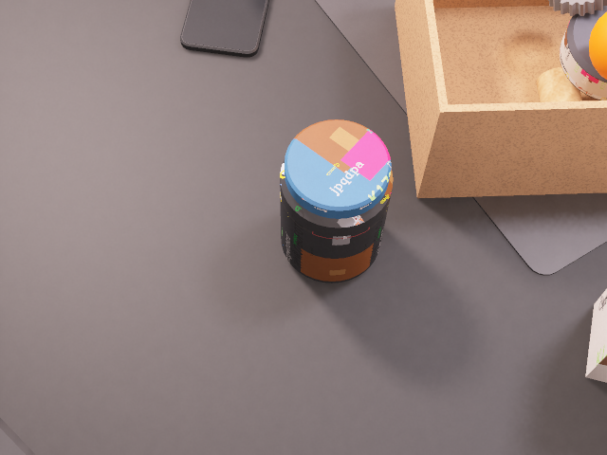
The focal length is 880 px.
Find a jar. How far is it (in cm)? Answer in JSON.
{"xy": [334, 200], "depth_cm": 57.3}
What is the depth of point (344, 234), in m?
0.60
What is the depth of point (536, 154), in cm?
65.4
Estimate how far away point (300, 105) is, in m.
0.75
